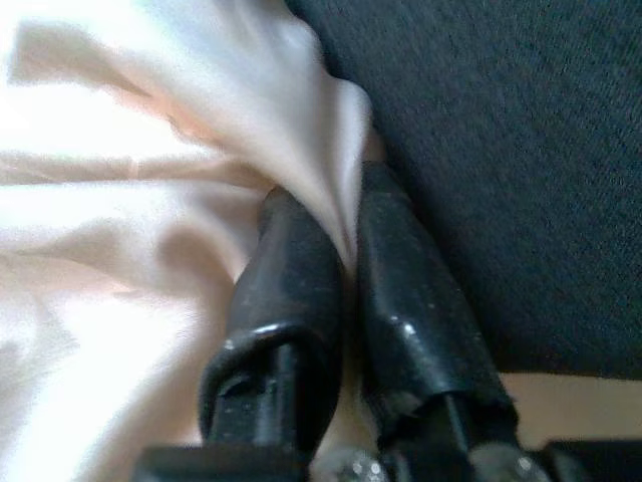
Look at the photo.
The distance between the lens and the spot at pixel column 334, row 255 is 0.059 m.
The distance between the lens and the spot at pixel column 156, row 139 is 0.080 m.
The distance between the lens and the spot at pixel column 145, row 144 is 0.079 m.
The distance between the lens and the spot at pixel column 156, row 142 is 0.079 m.
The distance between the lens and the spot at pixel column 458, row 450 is 0.060 m.
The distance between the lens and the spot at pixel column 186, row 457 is 0.049 m.
